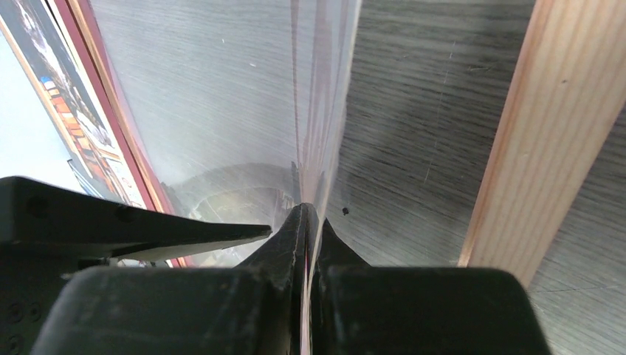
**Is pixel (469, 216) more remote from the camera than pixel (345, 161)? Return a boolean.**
False

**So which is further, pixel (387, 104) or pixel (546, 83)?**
Pixel (387, 104).

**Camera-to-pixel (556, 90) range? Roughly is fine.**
76 mm.

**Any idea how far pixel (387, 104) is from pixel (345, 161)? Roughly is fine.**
34 mm.

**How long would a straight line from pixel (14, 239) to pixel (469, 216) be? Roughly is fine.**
144 mm.

